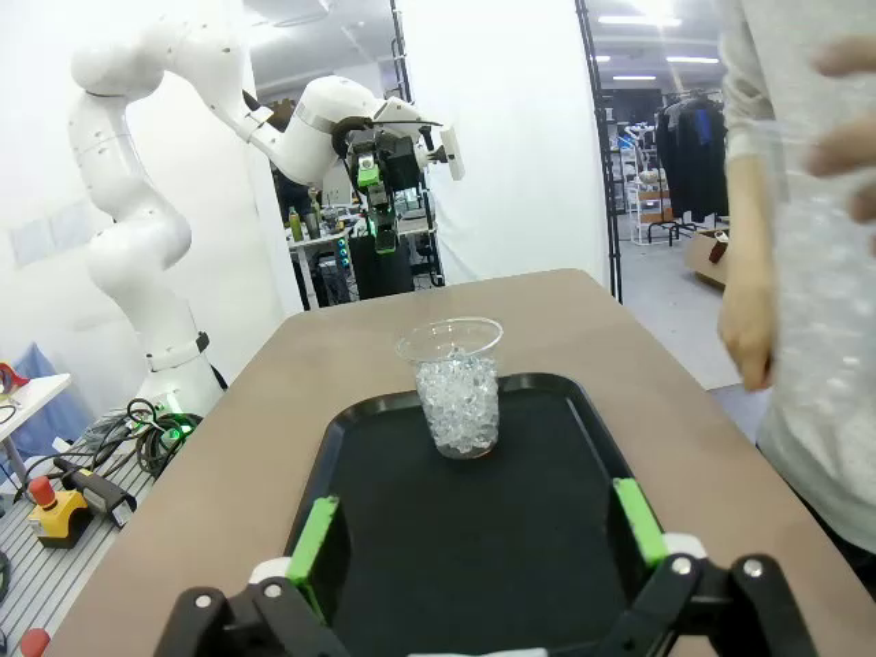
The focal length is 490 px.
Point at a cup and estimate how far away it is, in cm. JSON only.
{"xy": [457, 404], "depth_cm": 40.1}
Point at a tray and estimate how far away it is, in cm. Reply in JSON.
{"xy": [482, 555], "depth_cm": 32.2}
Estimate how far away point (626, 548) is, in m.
0.111
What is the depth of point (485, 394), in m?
0.406
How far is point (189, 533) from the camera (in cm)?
38.3
